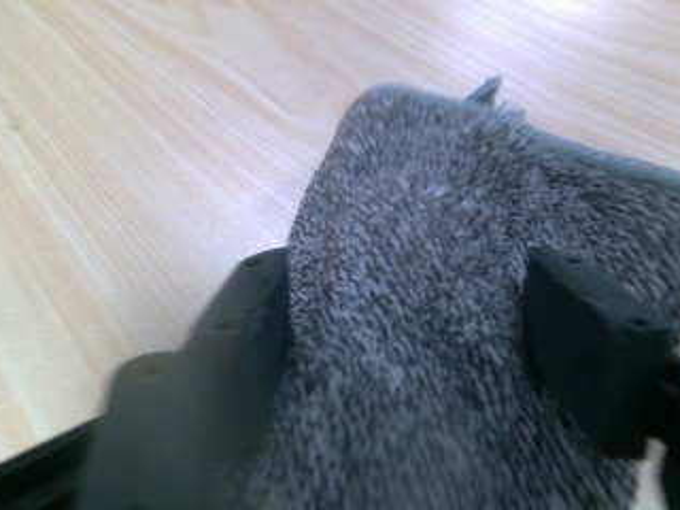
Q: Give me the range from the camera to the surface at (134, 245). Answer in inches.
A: It's 6.1 inches away.
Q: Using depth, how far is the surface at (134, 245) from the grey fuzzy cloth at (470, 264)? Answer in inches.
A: Roughly 4.3 inches.
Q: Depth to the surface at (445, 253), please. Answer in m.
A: The depth is 0.102 meters.
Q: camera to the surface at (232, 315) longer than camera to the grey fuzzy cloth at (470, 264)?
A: no
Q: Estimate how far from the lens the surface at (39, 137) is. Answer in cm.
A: Looks like 18.6 centimeters.
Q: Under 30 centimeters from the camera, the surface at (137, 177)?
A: yes
